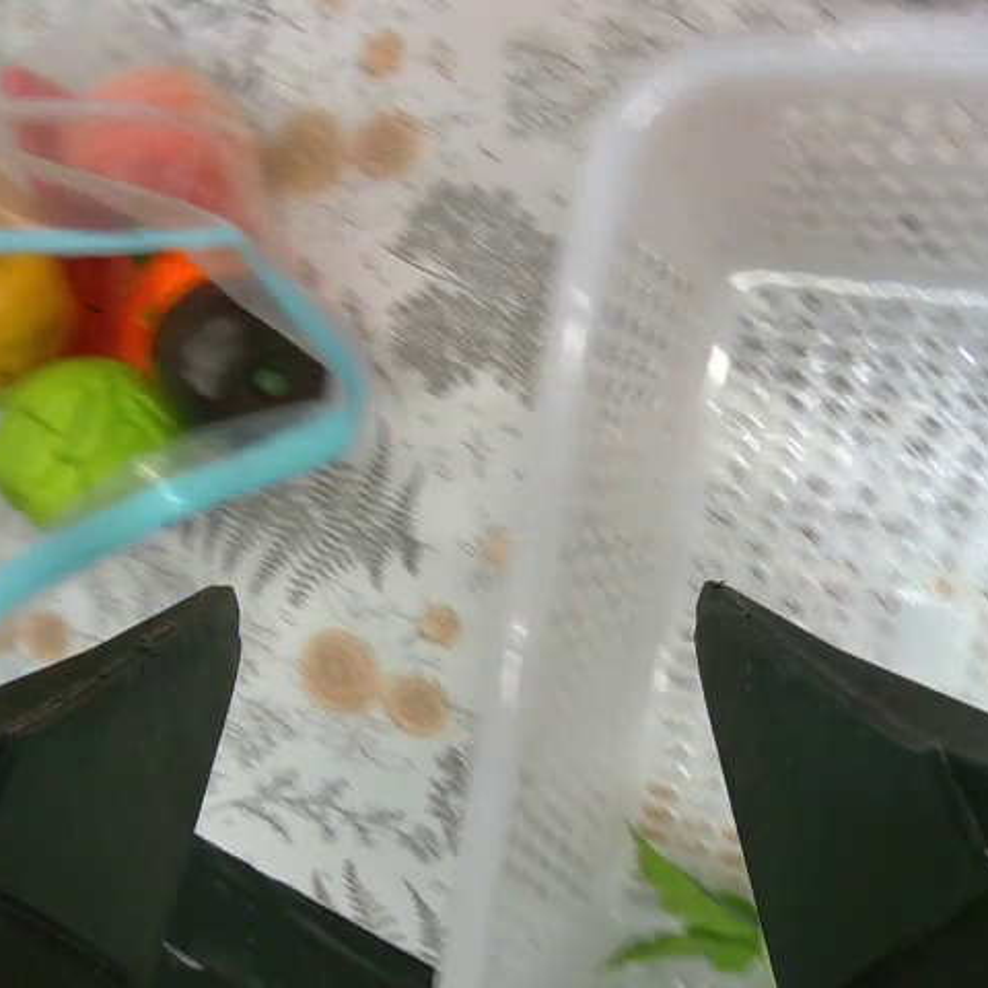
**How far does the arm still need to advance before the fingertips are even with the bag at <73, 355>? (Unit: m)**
About 0.163 metres, forward only.

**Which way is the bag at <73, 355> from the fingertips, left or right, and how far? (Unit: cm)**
Best guess: 15.6 centimetres to the left.

